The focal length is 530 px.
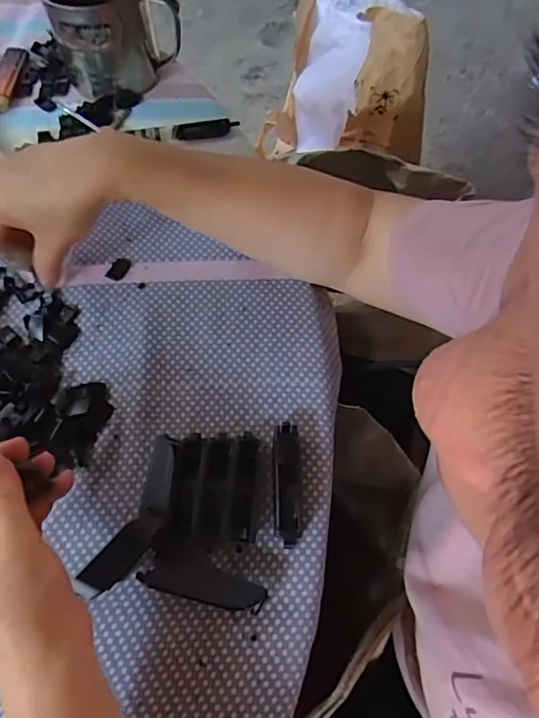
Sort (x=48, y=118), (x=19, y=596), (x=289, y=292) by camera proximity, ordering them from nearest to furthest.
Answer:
(x=19, y=596) → (x=289, y=292) → (x=48, y=118)

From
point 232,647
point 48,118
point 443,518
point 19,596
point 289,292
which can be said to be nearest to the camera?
point 19,596

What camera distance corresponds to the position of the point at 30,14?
56.3 centimetres

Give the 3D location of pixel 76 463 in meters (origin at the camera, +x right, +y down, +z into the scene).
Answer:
(-0.125, 0.068, 0.344)

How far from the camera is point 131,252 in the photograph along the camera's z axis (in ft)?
1.389

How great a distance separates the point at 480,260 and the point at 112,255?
0.893 ft

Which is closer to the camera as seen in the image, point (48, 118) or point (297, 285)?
point (297, 285)

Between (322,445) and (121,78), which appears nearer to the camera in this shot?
(322,445)

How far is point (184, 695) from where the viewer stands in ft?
0.957

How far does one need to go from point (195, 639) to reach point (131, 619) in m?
0.039

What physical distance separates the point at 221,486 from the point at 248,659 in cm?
10.0

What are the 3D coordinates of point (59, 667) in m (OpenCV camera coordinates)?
(-0.090, 0.133, 0.228)

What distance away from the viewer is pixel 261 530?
33.4 cm

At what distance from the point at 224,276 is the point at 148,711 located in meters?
0.287

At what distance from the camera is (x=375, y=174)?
79.2 cm

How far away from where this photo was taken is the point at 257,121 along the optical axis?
1.657 meters

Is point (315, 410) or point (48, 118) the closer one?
point (315, 410)

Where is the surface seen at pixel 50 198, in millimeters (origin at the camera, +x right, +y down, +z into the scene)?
(-136, -99, 328)

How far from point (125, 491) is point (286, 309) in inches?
6.81

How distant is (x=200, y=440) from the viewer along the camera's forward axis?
0.351 m

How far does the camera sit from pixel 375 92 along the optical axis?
0.870 m

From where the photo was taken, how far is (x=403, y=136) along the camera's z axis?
0.938 metres
